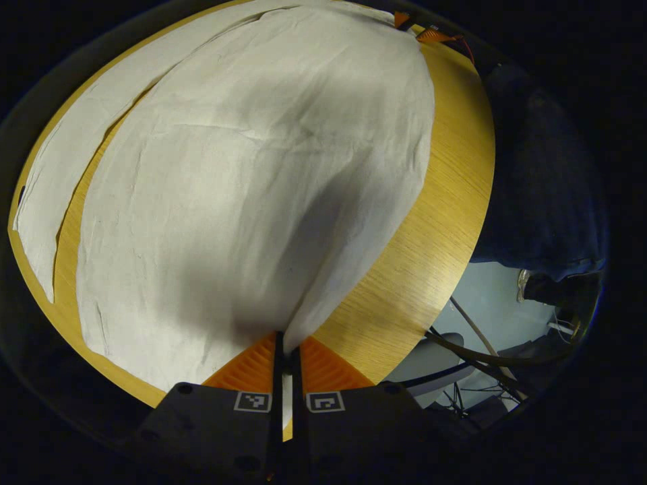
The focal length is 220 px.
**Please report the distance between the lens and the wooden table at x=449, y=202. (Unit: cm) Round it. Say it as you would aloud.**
Fourteen centimetres

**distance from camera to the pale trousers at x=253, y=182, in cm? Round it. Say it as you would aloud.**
Twelve centimetres

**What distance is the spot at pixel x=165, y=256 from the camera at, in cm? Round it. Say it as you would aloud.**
Twelve centimetres

